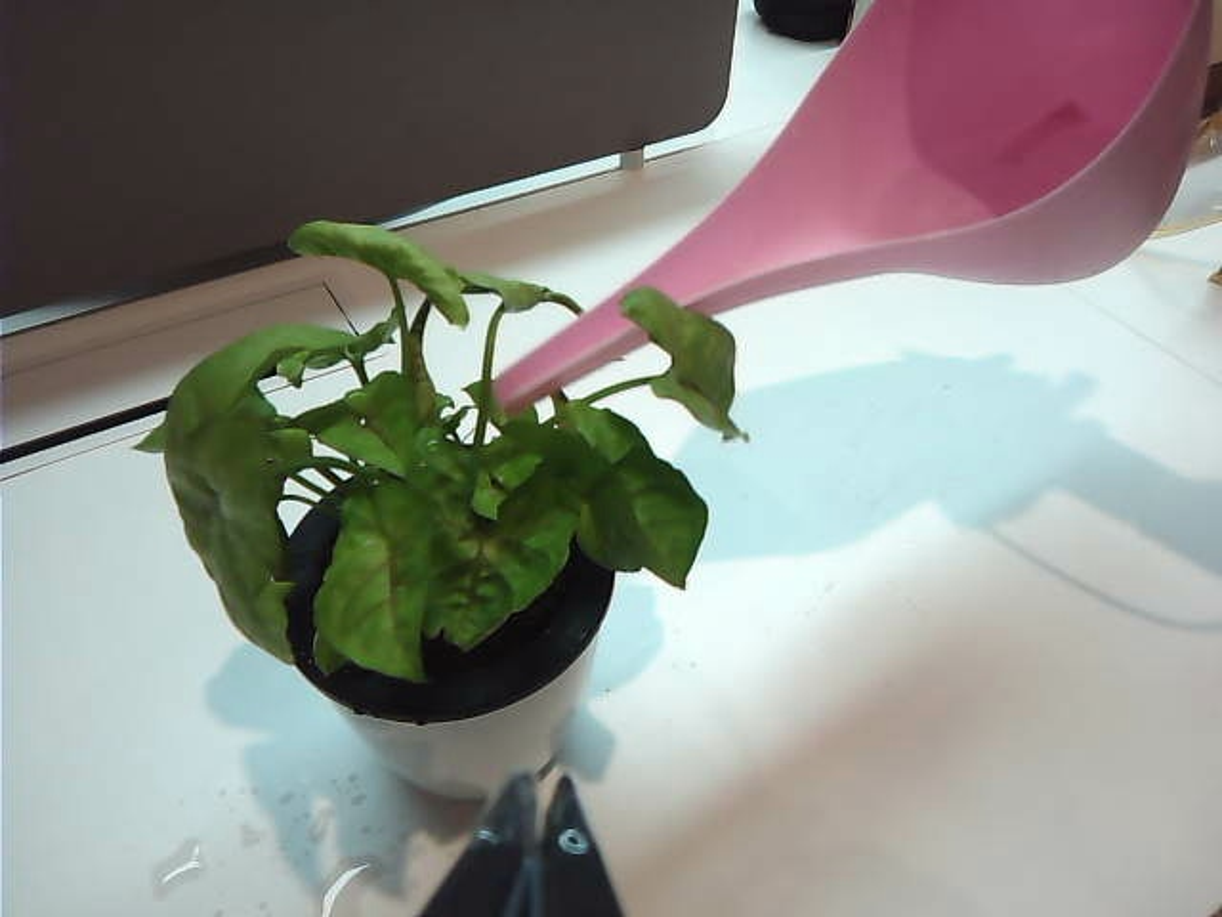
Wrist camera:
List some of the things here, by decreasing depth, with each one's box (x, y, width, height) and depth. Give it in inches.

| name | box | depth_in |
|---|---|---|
| dark gray panel | [0, 0, 737, 315] | 23.1 |
| black round object | [286, 508, 329, 214] | 12.7 |
| green potted plant | [139, 222, 602, 573] | 10.2 |

